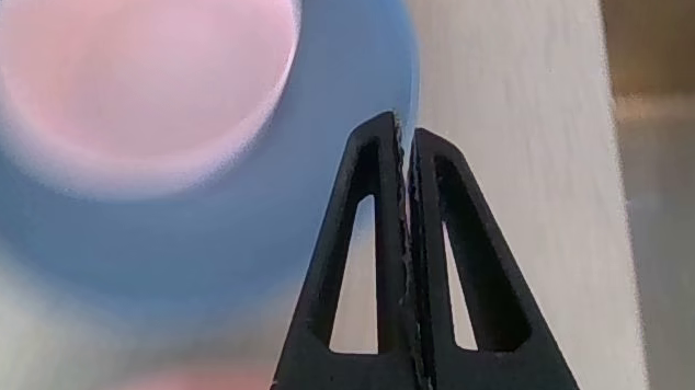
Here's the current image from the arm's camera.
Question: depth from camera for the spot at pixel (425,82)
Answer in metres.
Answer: Estimated at 0.321 m.

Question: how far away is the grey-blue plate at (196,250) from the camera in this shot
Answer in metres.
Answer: 0.287 m or so.

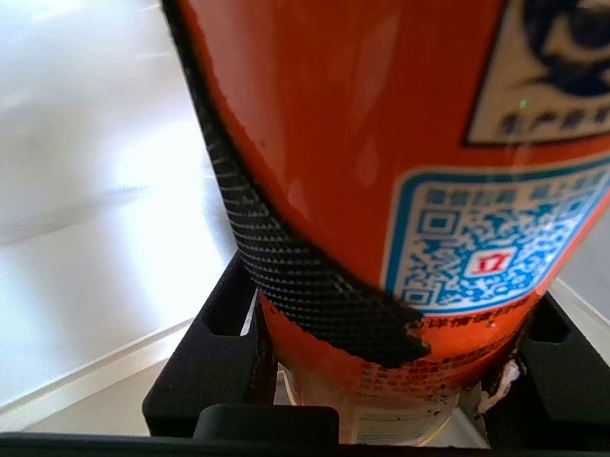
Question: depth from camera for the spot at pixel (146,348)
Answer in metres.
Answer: Estimated at 0.549 m.

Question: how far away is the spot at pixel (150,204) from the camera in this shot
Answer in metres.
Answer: 0.427 m or so.

